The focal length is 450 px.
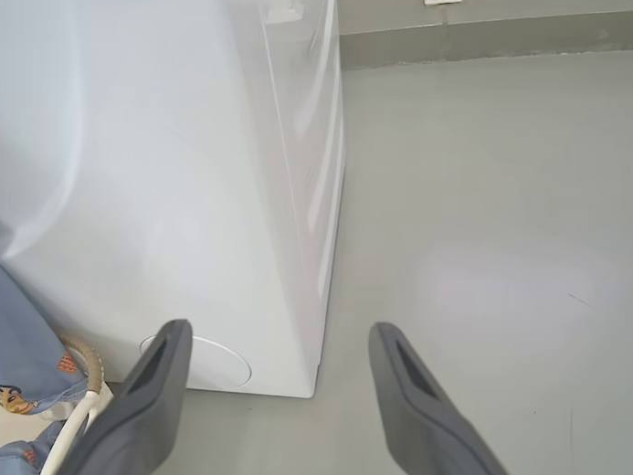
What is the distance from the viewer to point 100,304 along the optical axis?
35.6cm

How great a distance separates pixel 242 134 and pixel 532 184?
0.539 metres

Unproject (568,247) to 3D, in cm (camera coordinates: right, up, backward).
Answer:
(29.6, -1.2, -56.4)

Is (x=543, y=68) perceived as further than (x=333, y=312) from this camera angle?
Yes

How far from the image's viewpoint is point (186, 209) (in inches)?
10.59

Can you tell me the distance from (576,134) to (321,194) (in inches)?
18.91

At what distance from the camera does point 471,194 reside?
0.655 m

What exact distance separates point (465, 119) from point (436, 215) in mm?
247

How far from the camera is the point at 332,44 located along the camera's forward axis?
1.742 feet

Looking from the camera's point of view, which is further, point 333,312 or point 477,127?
point 477,127

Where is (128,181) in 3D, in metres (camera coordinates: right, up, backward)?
(-0.110, 0.033, -0.257)

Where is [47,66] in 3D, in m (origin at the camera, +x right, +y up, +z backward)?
(-0.139, 0.090, -0.225)

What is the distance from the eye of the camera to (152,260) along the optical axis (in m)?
0.307

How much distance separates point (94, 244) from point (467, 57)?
2.800 feet

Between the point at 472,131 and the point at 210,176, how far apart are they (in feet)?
2.008

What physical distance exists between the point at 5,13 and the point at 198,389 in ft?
1.255

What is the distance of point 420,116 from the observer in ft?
2.671

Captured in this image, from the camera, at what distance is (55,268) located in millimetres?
327

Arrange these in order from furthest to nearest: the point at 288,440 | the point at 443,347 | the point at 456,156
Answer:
the point at 456,156
the point at 443,347
the point at 288,440

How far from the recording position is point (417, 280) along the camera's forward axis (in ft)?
1.816

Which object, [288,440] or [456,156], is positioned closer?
[288,440]

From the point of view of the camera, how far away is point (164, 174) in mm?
252

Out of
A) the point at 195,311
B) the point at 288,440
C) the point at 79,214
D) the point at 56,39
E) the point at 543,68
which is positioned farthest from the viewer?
the point at 543,68
